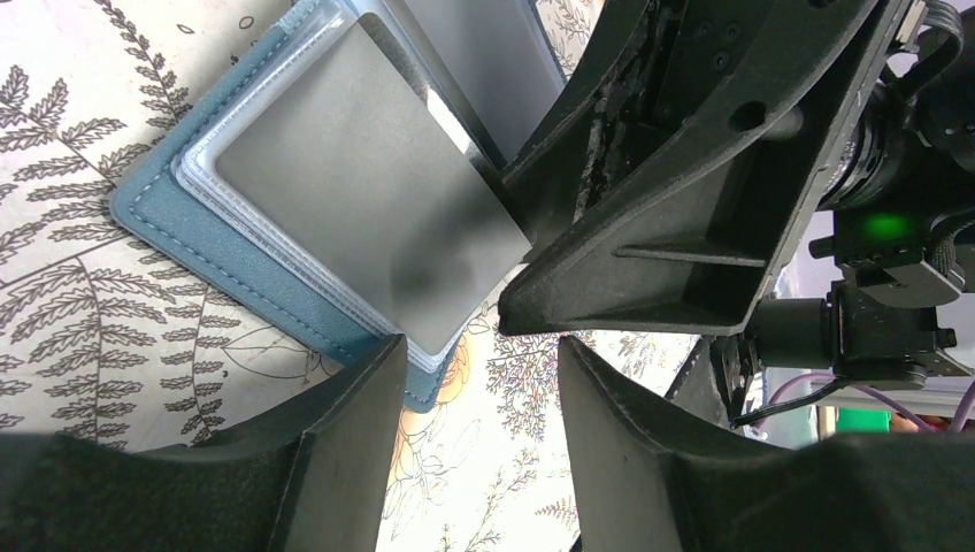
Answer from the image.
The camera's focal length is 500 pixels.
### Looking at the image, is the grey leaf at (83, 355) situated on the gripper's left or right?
Left.

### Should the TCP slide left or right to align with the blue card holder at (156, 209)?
Left.

